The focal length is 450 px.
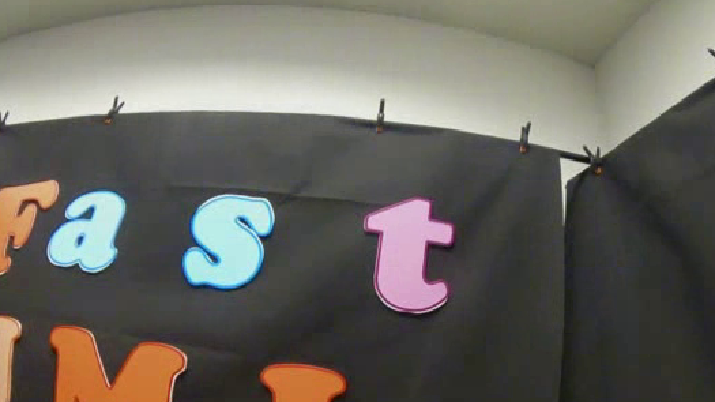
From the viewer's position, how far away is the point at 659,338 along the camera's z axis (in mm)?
513

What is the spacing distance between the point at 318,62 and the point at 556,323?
5.591ft

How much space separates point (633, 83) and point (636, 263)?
155.0 centimetres

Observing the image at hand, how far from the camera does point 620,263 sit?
695mm

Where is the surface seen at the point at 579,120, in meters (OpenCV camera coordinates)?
(1.090, -0.528, 2.000)

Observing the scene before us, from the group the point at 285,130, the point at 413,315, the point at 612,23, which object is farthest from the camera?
the point at 612,23

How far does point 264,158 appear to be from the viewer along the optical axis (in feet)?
3.017

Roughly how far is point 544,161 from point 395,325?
0.553 metres

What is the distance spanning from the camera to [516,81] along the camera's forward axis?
2.054 meters

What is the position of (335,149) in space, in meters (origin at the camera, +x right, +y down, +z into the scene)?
(-0.048, -0.128, 0.934)

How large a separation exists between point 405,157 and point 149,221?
0.554m

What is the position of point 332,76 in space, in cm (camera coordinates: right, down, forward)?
(-12.6, -65.2, 193.0)

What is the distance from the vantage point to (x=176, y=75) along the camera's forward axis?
1.867 metres

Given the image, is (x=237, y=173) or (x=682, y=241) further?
(x=237, y=173)

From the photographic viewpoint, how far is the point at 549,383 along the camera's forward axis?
2.093 feet

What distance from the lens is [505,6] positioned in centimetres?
197.4

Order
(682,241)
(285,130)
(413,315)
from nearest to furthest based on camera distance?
1. (682,241)
2. (413,315)
3. (285,130)

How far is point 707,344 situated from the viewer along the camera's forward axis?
0.417 m

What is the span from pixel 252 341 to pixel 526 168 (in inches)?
27.61

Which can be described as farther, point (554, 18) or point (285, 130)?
point (554, 18)

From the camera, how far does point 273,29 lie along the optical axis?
6.668ft

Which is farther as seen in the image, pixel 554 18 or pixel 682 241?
pixel 554 18

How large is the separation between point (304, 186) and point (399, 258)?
0.841ft
